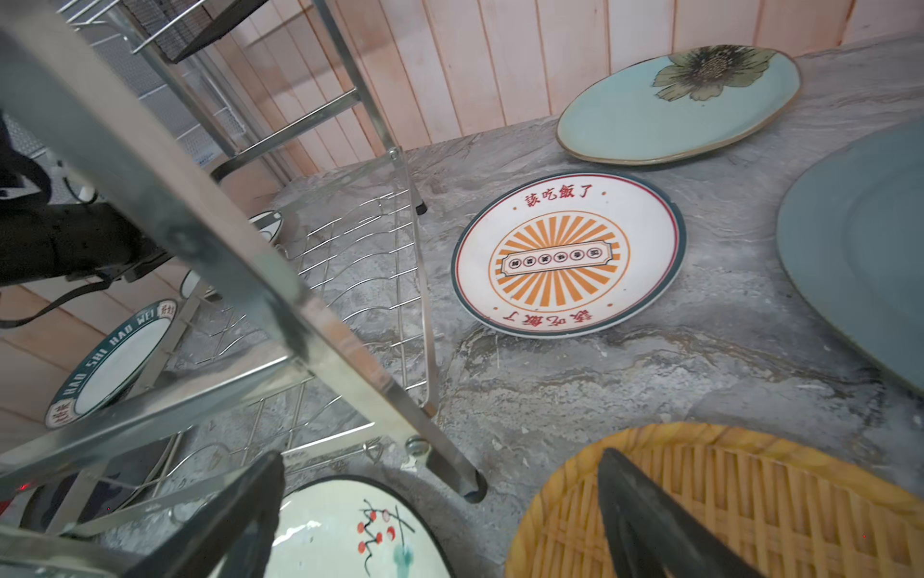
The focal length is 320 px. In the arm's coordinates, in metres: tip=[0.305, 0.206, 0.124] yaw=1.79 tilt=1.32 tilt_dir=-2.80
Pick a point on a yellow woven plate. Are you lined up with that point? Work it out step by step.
Yellow woven plate: pixel (725, 500)
Going straight down, the gripper lands at: (514, 538)
Error right in the picture ≈ 0.091 m
Error up in the picture ≈ 0.007 m
Picture right, in the arm's axes = (cos(yaw), sin(yaw)) = (cos(1.79), sin(1.79)) = (-0.217, 0.976)
Picture up, in the arm's axes = (-sin(yaw), cos(yaw)) = (-0.976, -0.217)
Move = error right * picture right + error up * picture up = 0.091 * (-0.217, 0.976) + 0.007 * (-0.976, -0.217) = (-0.027, 0.087) m
Target = tip + move = (0.305, 0.206) + (-0.027, 0.087) = (0.278, 0.293) m
Distance to move = sqrt((-0.027)^2 + 0.087^2) = 0.091 m
Lined up (within 0.02 m)? 0.091 >= 0.02, so no
